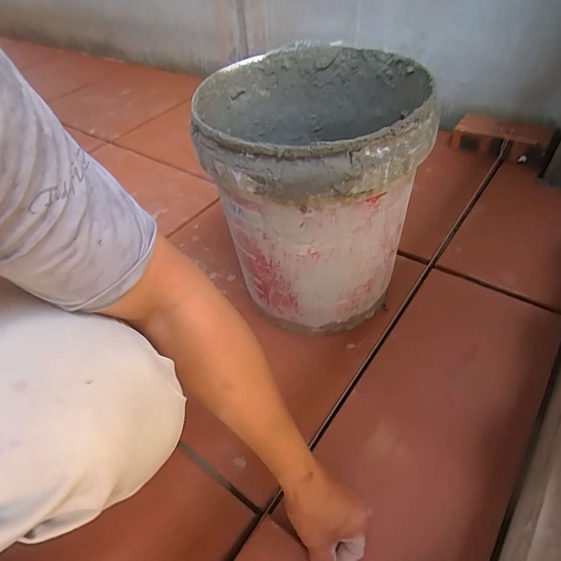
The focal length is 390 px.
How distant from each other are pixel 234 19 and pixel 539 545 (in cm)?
147.6

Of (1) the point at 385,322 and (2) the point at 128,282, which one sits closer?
(2) the point at 128,282

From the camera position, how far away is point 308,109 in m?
0.64

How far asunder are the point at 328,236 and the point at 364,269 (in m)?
0.10

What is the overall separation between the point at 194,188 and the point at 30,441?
835mm

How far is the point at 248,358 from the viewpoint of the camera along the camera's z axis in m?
0.35

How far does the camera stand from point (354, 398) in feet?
1.86

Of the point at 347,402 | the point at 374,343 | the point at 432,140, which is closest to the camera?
the point at 432,140

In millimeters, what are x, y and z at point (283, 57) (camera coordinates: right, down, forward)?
(5, -329, 581)

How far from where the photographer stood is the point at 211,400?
352 mm

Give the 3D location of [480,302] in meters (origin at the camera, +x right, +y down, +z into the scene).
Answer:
(0.334, 0.037, 0.658)

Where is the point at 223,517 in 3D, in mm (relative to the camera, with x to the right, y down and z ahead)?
(-68, 284, 472)

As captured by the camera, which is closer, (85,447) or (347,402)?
(85,447)

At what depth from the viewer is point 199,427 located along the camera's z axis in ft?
1.78

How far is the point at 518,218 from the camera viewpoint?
0.79m

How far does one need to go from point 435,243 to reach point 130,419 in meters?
0.66

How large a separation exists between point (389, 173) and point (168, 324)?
0.27 meters

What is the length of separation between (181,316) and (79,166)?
5.48 inches

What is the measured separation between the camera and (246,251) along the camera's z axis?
55.3 cm

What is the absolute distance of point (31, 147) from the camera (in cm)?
19.0

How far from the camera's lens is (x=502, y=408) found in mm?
539

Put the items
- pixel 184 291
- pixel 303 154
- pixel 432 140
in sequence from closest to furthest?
1. pixel 184 291
2. pixel 303 154
3. pixel 432 140

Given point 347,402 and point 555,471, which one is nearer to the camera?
point 555,471
